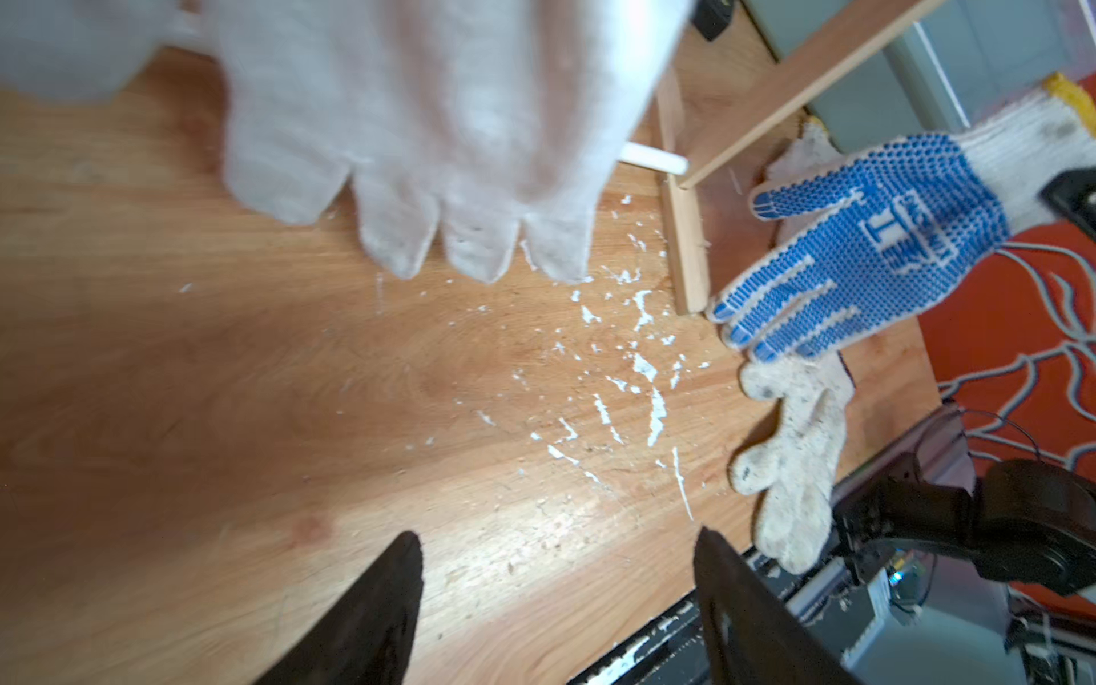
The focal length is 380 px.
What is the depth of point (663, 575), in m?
0.252
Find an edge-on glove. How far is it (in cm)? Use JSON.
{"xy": [930, 198], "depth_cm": 22.2}
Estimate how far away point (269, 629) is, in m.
0.152
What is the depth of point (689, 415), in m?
0.287
